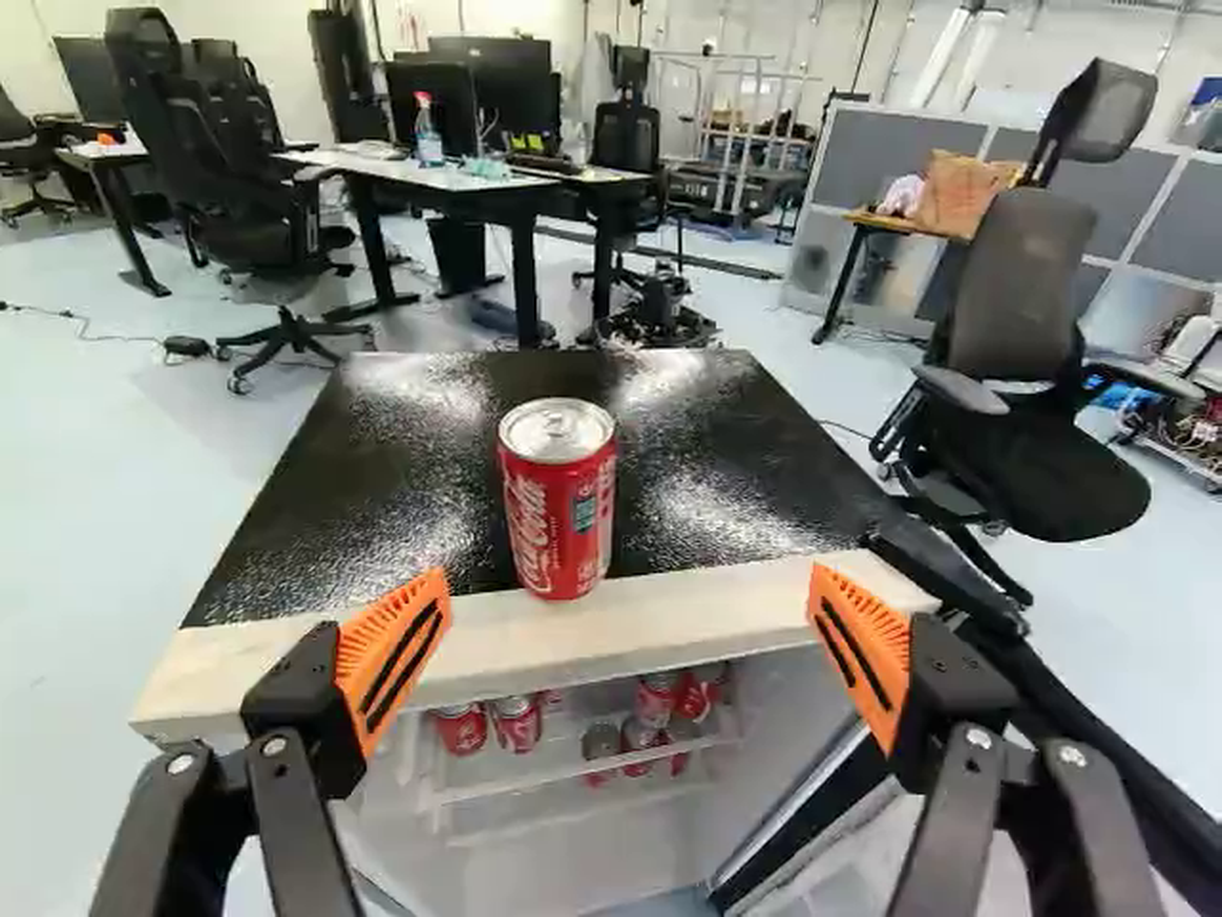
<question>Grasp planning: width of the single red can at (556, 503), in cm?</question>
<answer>5.6 centimetres</answer>
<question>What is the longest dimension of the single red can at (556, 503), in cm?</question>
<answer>11.2 centimetres</answer>
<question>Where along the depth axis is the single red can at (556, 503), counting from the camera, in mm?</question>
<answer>216 millimetres</answer>
